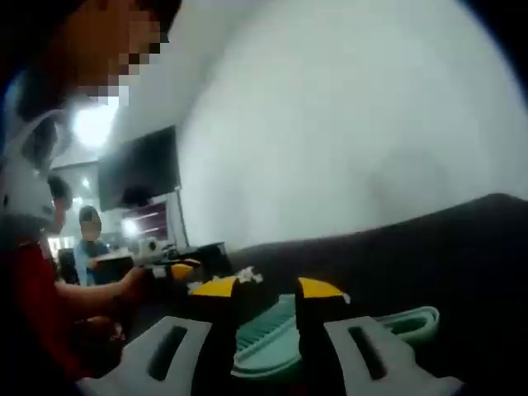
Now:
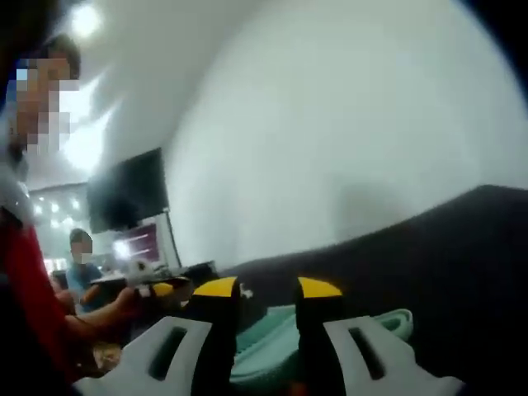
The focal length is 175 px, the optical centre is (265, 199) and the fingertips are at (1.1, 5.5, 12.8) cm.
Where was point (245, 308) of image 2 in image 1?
[255, 295]
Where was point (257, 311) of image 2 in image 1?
[268, 297]
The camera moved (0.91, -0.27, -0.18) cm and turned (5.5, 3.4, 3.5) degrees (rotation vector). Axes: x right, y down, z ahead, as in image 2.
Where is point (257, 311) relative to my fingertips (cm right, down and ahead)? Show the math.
Match in image 1: (268, 297)
Lens distortion: too large to triangulate
Depth by eye: about 26.1 cm
Right of the camera: about -1.3 cm
Down from the camera: about 19.7 cm
Offset = (right, down, depth) - fingertips = (-1.3, 19.7, 26.1) - (1.1, 5.5, 12.8) = (-2.4, 14.2, 13.3) cm
Between the fingers? no
